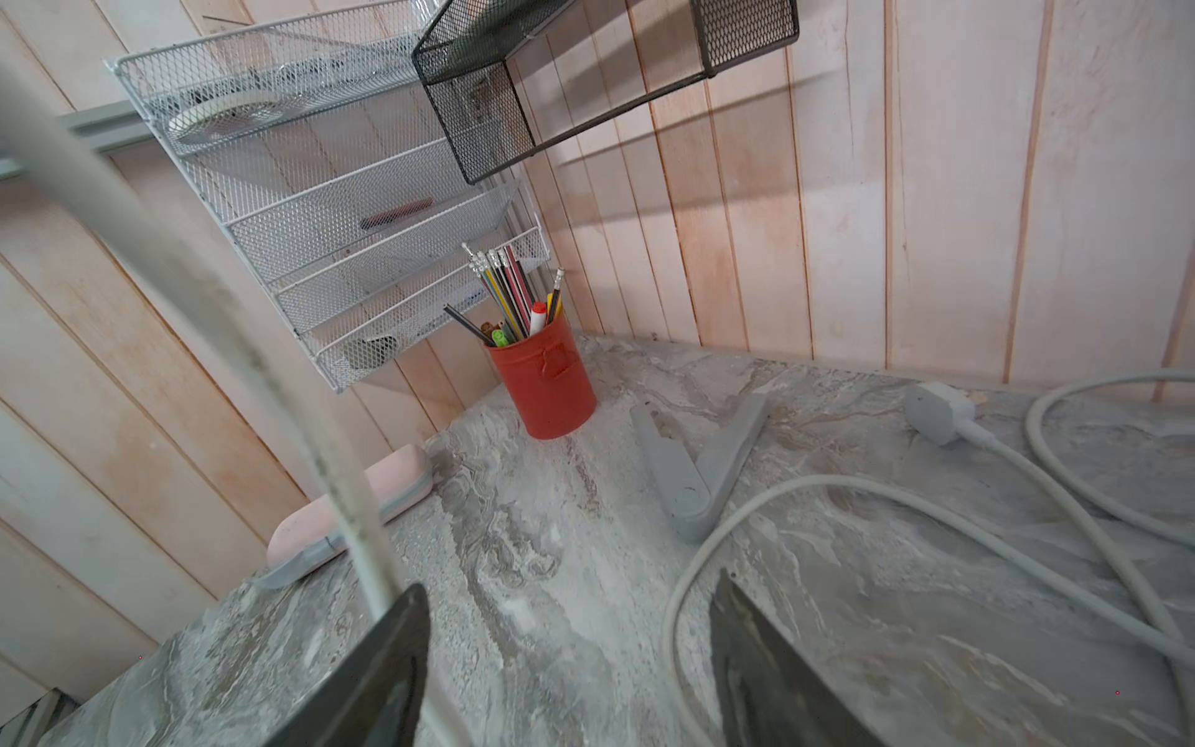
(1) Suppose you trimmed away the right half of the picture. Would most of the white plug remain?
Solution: no
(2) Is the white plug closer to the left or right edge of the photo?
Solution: right
